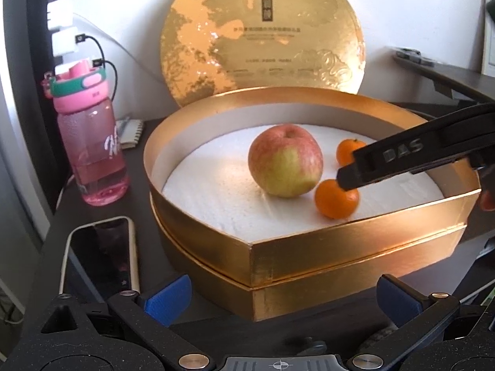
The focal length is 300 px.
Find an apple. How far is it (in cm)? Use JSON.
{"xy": [285, 159], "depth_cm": 28.3}
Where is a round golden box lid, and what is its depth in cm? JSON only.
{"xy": [250, 23], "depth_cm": 41.6}
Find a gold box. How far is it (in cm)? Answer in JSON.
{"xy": [285, 274], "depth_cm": 19.7}
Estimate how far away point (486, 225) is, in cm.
32.3
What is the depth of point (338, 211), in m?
0.278
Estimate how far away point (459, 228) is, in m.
0.251
